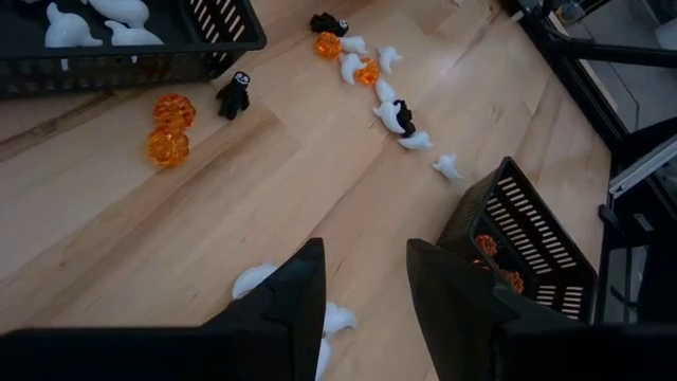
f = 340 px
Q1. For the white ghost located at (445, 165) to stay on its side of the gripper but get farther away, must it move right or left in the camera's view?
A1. right

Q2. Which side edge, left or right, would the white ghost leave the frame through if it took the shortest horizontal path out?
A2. right

